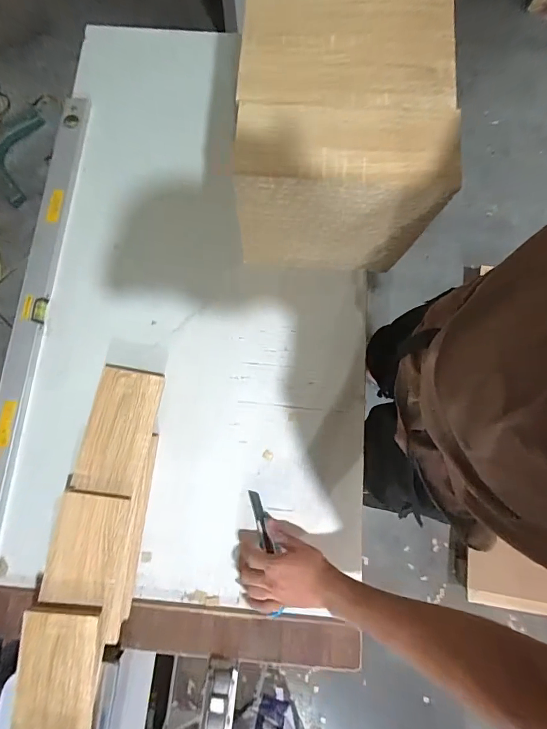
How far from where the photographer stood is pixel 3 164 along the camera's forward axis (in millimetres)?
1511

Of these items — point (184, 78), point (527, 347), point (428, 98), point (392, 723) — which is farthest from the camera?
point (392, 723)

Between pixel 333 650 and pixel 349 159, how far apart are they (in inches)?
30.40

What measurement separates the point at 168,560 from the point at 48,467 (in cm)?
29.1

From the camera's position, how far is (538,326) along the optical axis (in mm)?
359

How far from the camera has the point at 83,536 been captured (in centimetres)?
59.9

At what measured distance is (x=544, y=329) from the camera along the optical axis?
35.1 centimetres

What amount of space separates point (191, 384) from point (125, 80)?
859 millimetres

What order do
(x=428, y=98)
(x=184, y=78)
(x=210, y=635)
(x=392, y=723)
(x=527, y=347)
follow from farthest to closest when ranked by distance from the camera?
1. (x=392, y=723)
2. (x=184, y=78)
3. (x=210, y=635)
4. (x=428, y=98)
5. (x=527, y=347)

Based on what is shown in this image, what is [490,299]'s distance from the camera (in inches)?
16.39

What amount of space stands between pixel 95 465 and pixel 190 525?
20.5cm

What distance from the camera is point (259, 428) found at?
72.1 cm

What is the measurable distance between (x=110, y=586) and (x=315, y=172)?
699 mm

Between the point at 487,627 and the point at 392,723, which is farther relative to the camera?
the point at 392,723

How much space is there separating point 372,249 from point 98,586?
0.725 metres

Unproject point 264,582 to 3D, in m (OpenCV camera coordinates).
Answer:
(-0.017, 0.338, 0.606)

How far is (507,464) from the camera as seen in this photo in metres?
0.388

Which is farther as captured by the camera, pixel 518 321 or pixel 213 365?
pixel 213 365

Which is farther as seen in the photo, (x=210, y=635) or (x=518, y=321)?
(x=210, y=635)

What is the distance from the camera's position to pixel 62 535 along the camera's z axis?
0.596 meters

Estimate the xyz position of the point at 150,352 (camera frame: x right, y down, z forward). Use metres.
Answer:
(-0.242, -0.026, 0.709)

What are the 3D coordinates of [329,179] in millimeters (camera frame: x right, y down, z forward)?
(73, -250, 478)

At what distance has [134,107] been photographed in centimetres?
99.6
